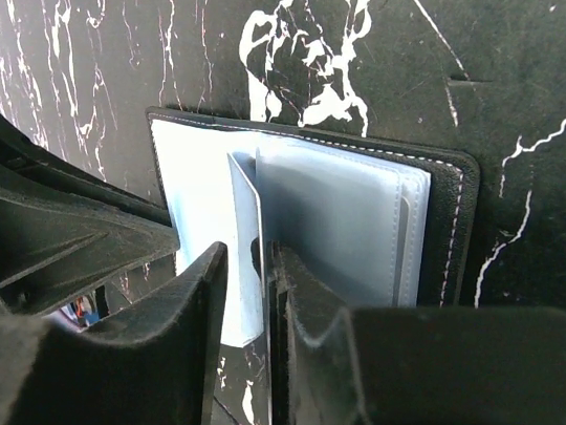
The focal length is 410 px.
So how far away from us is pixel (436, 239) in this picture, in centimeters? 11.4 cm or so.
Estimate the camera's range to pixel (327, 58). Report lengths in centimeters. Roughly 12.1 cm.
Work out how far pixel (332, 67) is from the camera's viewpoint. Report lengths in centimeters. Close to 12.1 cm.
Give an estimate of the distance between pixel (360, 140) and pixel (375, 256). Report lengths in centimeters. Just about 3.7 cm.
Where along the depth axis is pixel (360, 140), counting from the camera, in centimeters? Around 12.2 cm.
